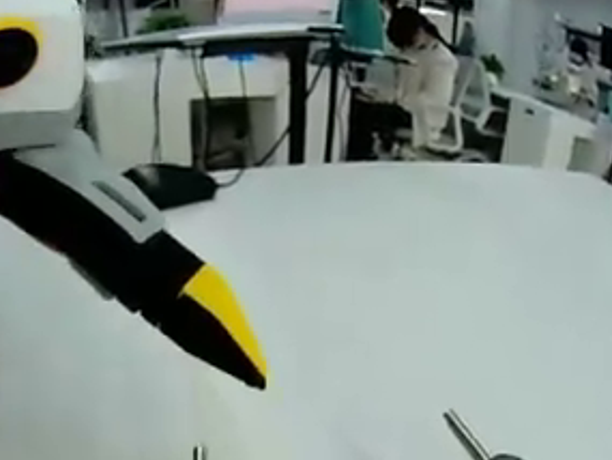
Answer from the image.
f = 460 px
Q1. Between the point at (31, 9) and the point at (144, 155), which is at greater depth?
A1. the point at (144, 155)

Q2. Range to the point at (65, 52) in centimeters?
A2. 12.9 centimetres

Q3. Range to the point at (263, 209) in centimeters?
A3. 42.2 centimetres

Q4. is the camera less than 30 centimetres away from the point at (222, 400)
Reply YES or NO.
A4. YES

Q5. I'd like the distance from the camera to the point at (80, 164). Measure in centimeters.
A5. 16.3 centimetres

